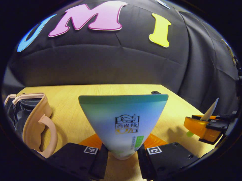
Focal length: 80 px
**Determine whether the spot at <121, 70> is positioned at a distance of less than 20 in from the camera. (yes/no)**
yes

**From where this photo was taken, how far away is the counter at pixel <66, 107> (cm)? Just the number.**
24.6

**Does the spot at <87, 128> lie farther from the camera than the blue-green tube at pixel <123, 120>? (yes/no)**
yes

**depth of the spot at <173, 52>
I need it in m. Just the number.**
0.387

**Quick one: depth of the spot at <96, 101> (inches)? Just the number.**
1.9

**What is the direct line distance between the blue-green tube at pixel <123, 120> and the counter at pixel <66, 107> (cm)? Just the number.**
28.6

